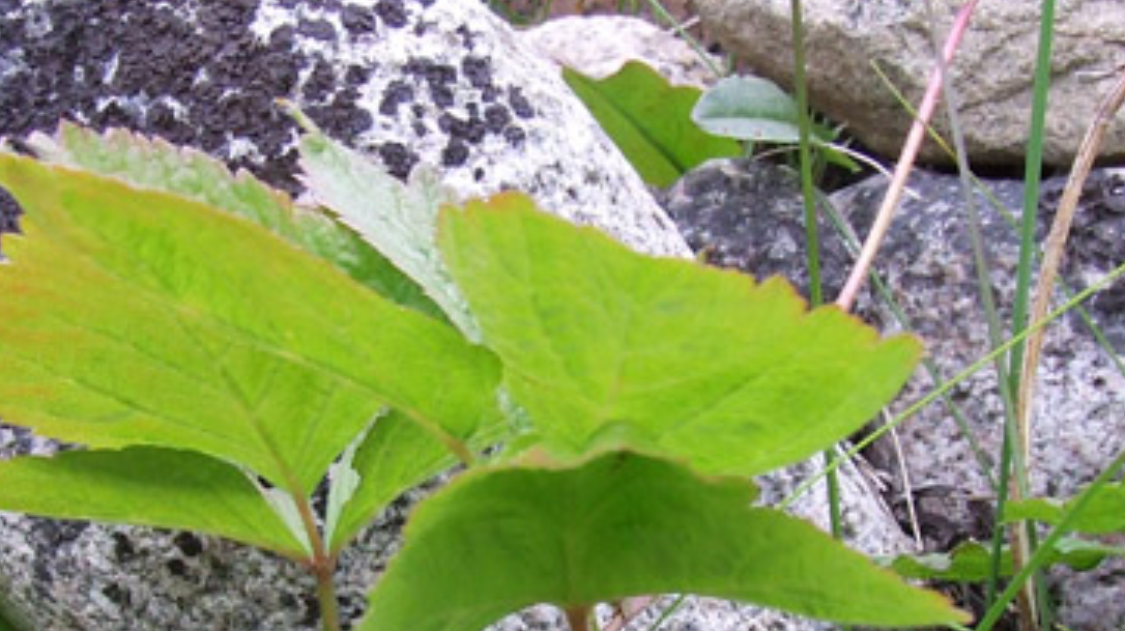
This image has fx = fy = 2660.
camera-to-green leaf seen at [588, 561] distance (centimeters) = 38.7
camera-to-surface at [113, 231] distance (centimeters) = 35.5
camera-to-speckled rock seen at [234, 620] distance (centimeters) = 49.3
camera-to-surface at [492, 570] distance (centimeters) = 38.2
